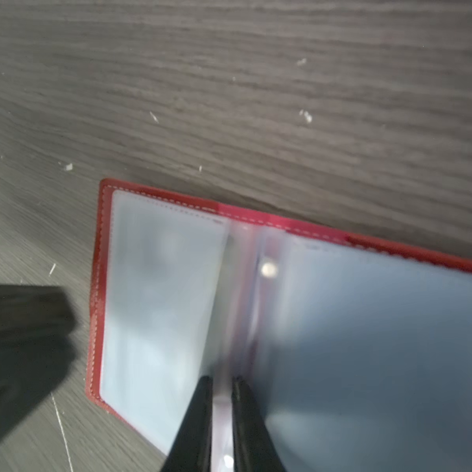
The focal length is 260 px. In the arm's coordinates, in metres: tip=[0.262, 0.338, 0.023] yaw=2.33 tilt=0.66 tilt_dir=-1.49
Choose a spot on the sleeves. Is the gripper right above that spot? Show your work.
Sleeves: pixel (415, 347)
Going straight down, the gripper lands at: (225, 386)
Error right in the picture ≈ 0.057 m
Error up in the picture ≈ 0.025 m
Picture right, in the arm's axes = (cos(yaw), sin(yaw)) = (cos(2.33), sin(2.33)) = (-0.688, 0.725)
Picture up, in the arm's axes = (-sin(yaw), cos(yaw)) = (-0.725, -0.688)
Move = error right × picture right + error up × picture up = 0.057 × (-0.688, 0.725) + 0.025 × (-0.725, -0.688) = (-0.057, 0.024) m
New position = tip + move = (0.262, 0.338) + (-0.057, 0.024) = (0.205, 0.362) m
Distance to move = √((-0.057)² + 0.024²) = 0.062 m
Lined up (within 0.02 m)? 0.062 ≥ 0.02, so no
